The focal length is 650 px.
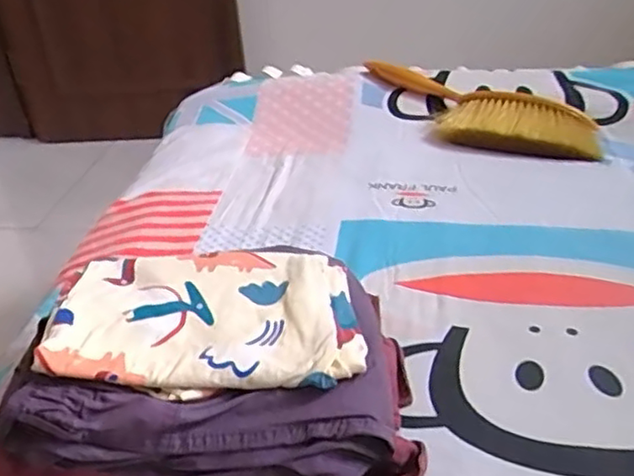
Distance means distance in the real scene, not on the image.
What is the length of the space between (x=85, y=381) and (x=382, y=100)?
2.497 feet

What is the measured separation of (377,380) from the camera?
0.470 meters

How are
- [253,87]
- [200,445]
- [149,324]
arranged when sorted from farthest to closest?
[253,87], [149,324], [200,445]

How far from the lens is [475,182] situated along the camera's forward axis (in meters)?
0.898

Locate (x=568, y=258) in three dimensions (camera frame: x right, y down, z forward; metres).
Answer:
(0.282, 0.023, 0.731)

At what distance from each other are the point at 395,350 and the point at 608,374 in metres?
0.190

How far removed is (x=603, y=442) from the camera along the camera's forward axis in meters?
0.524

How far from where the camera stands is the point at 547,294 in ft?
2.228

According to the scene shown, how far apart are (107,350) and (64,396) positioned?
0.043 m

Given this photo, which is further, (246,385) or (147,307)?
(147,307)

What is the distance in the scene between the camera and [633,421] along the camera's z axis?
1.778 feet

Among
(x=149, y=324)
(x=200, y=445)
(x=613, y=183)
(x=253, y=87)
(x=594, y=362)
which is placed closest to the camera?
(x=200, y=445)

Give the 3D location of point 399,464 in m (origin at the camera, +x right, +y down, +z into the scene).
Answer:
(0.063, 0.172, 0.494)

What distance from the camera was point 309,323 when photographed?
49.2 centimetres

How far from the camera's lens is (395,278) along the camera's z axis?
2.366ft

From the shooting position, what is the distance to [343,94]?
108.8 cm

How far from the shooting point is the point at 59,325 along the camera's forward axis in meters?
0.479

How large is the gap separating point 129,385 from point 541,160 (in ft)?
2.278

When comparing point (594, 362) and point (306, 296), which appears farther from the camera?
point (594, 362)

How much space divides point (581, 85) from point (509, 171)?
26.1cm

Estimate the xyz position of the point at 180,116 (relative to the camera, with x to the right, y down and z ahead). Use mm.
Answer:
(-236, -210, 1128)

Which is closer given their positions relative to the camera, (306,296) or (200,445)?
(200,445)

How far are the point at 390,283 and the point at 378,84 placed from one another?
1.646 ft
